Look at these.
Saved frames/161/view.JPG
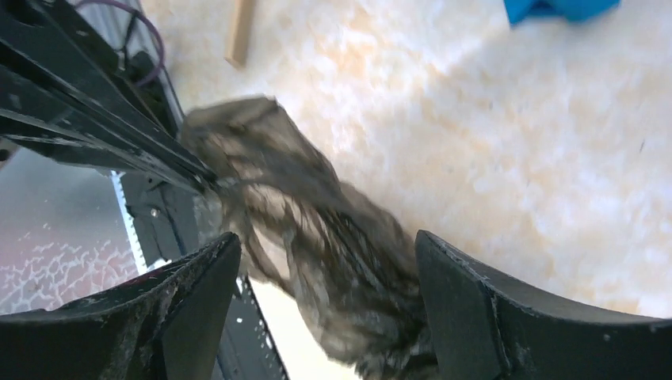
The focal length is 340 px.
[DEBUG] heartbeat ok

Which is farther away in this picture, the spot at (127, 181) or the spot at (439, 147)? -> The spot at (127, 181)
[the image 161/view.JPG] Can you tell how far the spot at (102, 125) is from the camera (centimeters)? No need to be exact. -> 12 cm
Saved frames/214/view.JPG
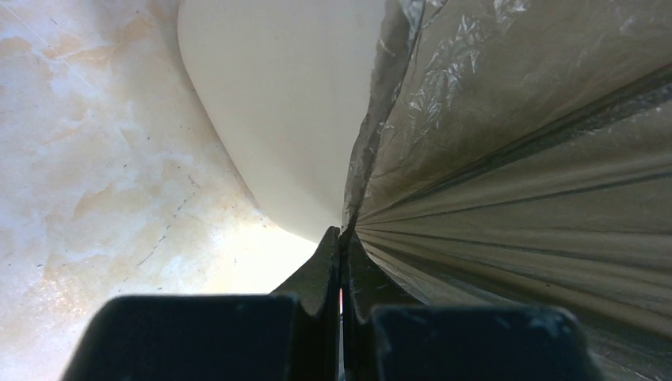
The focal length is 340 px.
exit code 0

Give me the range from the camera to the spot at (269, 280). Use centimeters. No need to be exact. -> 25 cm
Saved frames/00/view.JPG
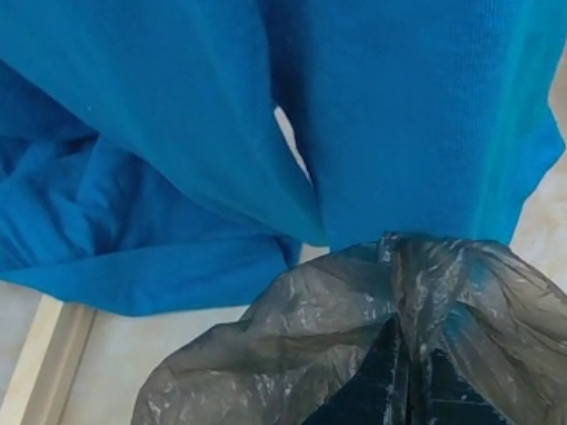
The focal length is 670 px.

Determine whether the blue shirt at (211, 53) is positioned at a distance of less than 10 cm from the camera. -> No
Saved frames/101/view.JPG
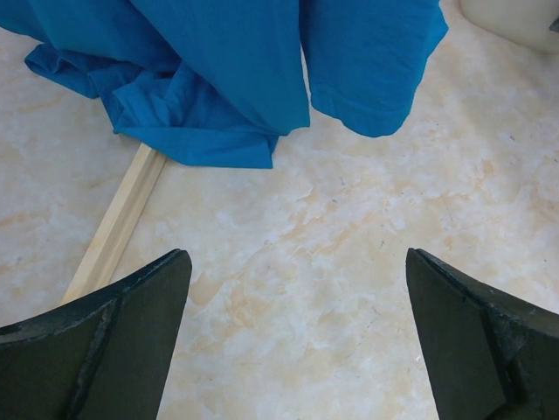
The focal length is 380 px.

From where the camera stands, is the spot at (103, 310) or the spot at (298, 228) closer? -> The spot at (103, 310)
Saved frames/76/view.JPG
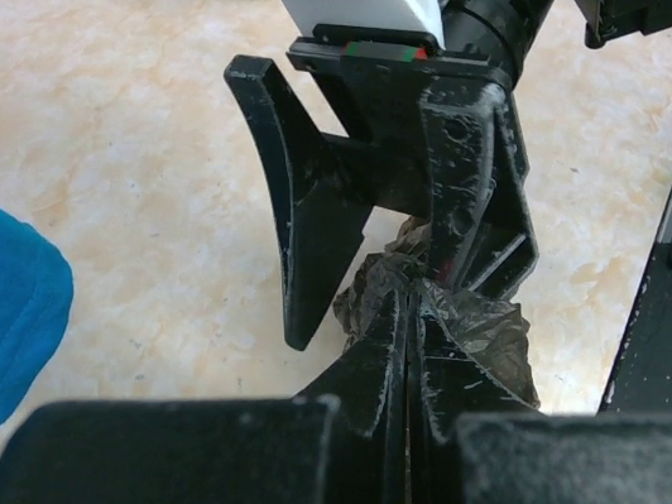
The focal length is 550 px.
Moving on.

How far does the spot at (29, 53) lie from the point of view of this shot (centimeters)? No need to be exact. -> 57 cm
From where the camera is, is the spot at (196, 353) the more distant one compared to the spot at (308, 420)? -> Yes
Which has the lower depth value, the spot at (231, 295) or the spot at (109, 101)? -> The spot at (231, 295)
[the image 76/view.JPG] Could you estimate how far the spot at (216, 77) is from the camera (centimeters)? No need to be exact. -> 55 cm
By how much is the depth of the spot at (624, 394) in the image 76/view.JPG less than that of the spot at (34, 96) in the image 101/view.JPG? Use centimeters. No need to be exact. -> 10 cm
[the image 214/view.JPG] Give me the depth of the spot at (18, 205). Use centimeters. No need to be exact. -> 15 cm
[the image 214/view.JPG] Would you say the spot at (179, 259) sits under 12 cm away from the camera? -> No
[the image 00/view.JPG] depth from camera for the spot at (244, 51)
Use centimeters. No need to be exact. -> 17 cm
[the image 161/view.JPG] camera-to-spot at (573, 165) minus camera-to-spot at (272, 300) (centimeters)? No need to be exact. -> -7 cm
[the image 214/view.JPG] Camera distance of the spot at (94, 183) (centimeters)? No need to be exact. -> 16 cm
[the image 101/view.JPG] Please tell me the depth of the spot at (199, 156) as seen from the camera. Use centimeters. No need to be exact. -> 41 cm
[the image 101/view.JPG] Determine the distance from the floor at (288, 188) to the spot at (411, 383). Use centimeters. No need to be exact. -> 23 cm
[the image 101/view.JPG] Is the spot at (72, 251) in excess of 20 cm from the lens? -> Yes
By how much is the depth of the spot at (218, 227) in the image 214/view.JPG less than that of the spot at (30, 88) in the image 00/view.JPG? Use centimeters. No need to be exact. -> 17 cm
